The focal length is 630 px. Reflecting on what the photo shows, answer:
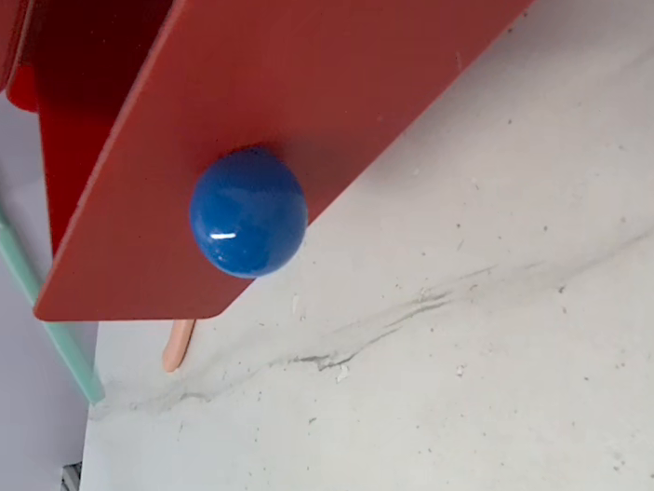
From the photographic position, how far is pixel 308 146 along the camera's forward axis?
16.1 cm

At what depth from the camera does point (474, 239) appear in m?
0.25

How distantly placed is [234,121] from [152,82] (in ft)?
0.07

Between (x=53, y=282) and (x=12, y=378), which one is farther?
(x=12, y=378)

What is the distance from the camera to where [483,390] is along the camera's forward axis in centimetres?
23.6

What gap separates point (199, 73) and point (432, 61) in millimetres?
51

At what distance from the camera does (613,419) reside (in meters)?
0.19

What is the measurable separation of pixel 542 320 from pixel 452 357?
1.74 inches

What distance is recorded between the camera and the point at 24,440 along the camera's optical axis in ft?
2.22

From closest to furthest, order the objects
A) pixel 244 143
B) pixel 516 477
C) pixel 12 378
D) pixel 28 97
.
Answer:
pixel 244 143, pixel 516 477, pixel 28 97, pixel 12 378

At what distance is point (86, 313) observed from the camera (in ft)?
0.68

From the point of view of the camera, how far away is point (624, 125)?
0.666 ft

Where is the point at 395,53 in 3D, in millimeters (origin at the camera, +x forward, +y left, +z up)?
(139, -15, 38)

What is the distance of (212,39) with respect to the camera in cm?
12.9

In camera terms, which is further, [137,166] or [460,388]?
[460,388]

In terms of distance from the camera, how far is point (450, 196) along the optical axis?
261 millimetres

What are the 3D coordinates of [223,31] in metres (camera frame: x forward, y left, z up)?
(0.128, 0.020, 0.038)

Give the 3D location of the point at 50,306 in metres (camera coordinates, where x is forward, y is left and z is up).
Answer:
(0.201, 0.088, -0.019)

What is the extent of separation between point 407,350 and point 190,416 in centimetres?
22.8

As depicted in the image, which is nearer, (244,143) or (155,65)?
(155,65)

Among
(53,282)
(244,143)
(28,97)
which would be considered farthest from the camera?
(28,97)

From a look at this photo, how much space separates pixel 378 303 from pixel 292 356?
0.248 ft

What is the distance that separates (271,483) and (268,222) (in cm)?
23.7
